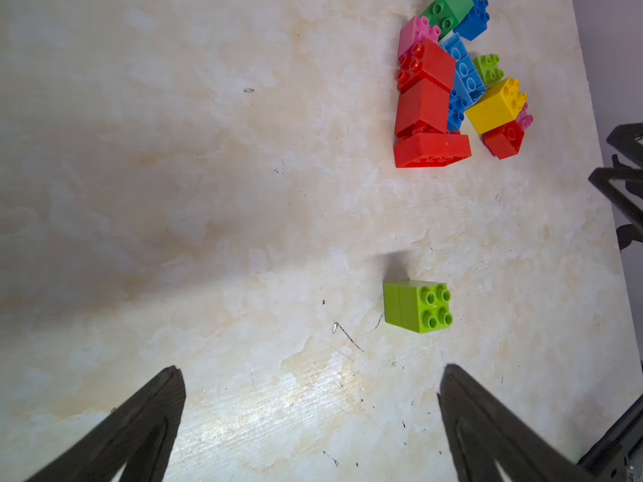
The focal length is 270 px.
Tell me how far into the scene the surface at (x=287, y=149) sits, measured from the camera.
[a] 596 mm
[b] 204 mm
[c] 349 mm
[b]
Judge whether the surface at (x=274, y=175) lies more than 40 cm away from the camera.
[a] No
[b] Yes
[a]
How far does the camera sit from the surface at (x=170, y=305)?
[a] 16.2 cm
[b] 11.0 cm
[a]
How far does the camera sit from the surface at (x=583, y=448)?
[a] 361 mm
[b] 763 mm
[a]
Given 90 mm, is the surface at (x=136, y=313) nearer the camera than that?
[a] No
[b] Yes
[a]
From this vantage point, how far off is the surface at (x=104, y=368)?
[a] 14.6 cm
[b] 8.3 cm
[a]
